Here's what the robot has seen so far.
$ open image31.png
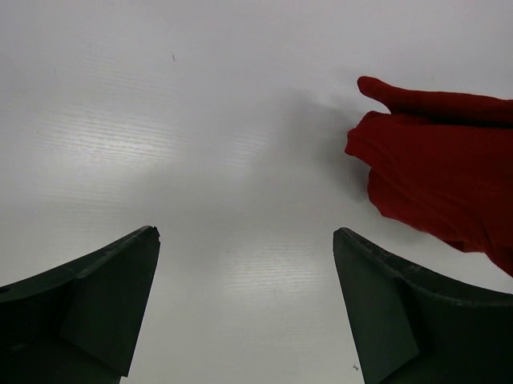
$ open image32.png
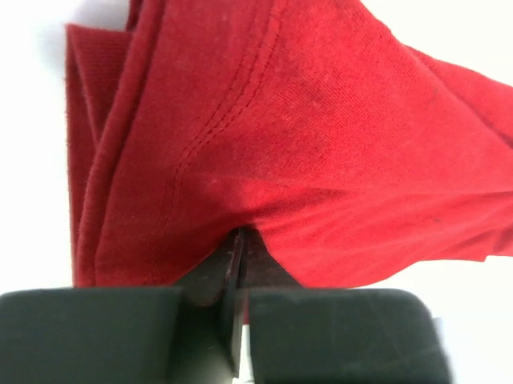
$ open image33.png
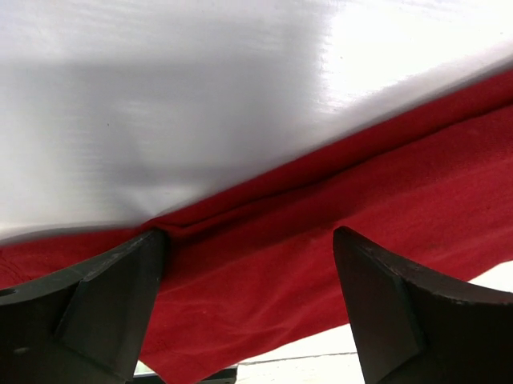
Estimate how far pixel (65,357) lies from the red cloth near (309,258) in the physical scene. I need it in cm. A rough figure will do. 11 cm
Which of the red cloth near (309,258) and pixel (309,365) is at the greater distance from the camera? pixel (309,365)
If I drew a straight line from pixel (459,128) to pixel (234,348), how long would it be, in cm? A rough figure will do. 21 cm
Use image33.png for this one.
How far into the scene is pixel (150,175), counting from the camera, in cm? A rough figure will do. 12 cm
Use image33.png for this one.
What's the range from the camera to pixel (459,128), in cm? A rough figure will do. 12 cm
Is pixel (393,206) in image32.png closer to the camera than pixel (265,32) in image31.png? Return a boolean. true
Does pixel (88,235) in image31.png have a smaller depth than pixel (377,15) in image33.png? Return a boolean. false
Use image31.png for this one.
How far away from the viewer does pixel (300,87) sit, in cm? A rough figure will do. 39 cm
